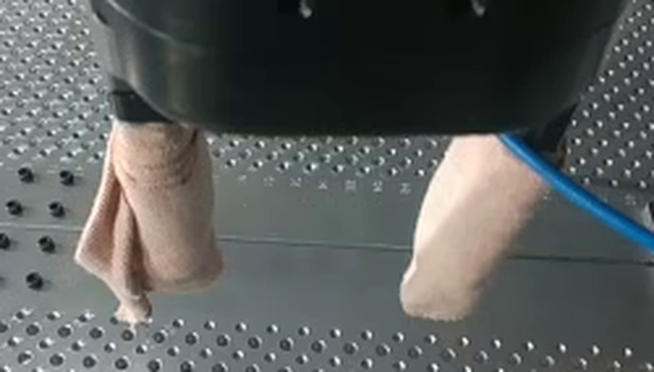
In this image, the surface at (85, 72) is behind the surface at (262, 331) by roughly 14.8 cm.
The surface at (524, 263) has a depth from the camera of 54.5 cm.
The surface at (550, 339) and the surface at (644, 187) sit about 15.8 cm from each other.
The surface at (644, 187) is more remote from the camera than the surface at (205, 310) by 9.1 cm.
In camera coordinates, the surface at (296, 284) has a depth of 52.3 cm.
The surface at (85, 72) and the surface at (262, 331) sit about 28.5 cm from each other.
